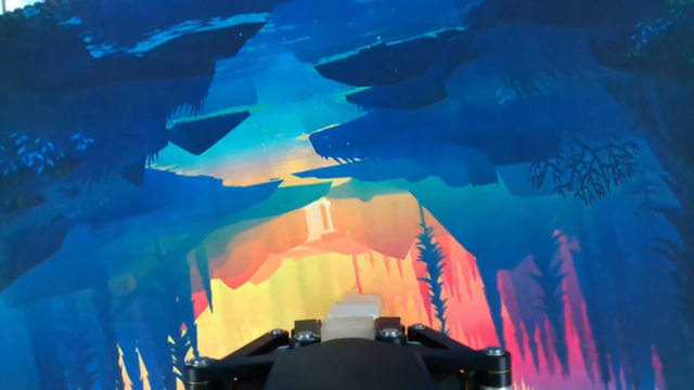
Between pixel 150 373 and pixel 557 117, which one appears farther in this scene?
pixel 150 373

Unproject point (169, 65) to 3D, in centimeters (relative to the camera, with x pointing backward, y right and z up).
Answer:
(-38.9, -14.4, 10.8)

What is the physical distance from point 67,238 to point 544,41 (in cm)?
40.5

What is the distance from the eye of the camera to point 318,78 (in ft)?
1.25

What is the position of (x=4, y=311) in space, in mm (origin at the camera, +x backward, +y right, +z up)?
(-404, -287, -91)

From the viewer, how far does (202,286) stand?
1.289ft

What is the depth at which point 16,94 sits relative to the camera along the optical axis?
39.9 centimetres

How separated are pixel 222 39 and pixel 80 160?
0.496ft

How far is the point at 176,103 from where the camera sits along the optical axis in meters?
0.39

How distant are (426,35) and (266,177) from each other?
0.17 m

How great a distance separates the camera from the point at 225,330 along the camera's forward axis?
393 mm

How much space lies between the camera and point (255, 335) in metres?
0.39

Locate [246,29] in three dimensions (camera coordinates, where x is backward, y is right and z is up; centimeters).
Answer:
(-38.4, -8.2, 13.5)

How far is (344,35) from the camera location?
378mm

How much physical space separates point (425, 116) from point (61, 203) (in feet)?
0.99

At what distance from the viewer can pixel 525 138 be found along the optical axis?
0.37 m

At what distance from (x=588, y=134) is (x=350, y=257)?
0.20 metres

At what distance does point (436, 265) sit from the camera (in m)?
0.38

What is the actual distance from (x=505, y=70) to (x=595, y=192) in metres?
0.11
